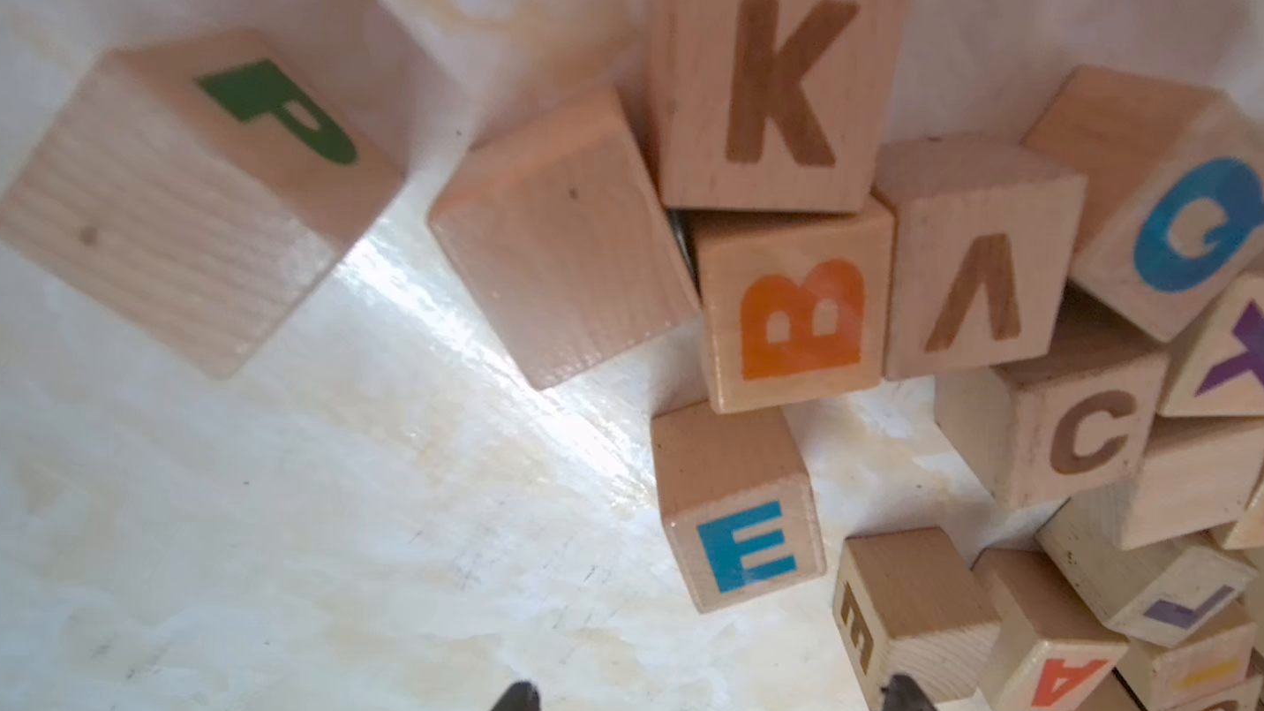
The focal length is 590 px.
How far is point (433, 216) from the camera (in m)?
0.08
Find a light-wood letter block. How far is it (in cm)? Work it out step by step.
Location: (198, 191)
Opposite edges: (100, 301), (296, 69)
Apparent size = √((296 - 100)² + (301 - 69)²) = 304 px
Physical size ≈ 4.0 cm
Distance from the camera = focal length · physical size / apparent size = 590 · 4.0 / 304 = 7.8 cm
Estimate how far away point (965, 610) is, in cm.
14.4
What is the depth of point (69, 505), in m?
0.12
